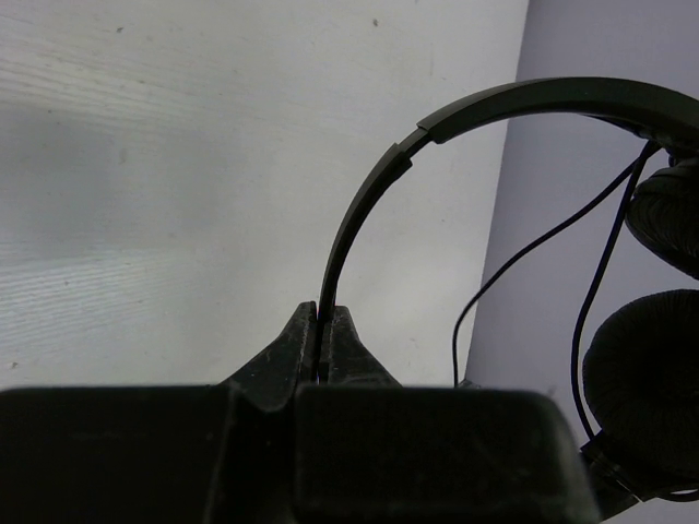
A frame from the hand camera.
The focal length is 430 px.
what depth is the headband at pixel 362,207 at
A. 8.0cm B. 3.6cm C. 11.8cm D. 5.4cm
C

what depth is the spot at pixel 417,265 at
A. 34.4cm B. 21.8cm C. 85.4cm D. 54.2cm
D

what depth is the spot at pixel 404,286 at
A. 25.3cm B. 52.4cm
B

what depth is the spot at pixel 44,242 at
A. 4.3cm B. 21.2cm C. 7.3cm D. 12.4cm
B

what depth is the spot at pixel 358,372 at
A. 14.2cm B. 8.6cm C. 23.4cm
B

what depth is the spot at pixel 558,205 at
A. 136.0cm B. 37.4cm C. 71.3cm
C

